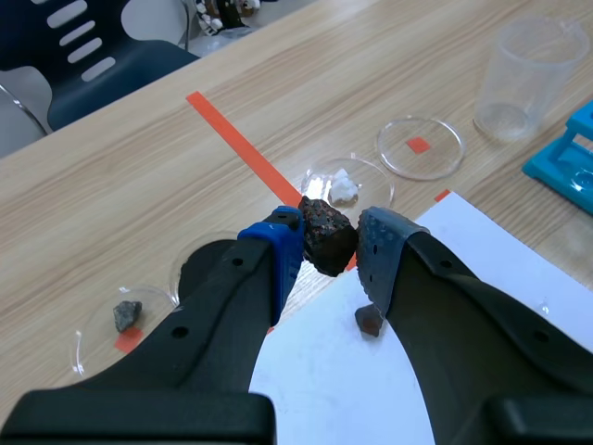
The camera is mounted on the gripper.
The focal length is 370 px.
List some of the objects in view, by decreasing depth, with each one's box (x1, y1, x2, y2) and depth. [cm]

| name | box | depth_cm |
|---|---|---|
| dark blue chair | [0, 0, 198, 130] | 88.8 |
| clear petri dish | [377, 116, 466, 181] | 39.8 |
| clear petri dish | [301, 155, 395, 225] | 37.5 |
| clear plastic beaker | [474, 17, 589, 141] | 37.1 |
| white rock | [329, 169, 358, 205] | 35.9 |
| clear petri dish | [169, 231, 238, 304] | 35.0 |
| clear petri dish | [70, 286, 176, 378] | 31.0 |
| gray rock | [113, 300, 143, 333] | 30.3 |
| white paper sheet | [250, 194, 593, 445] | 27.8 |

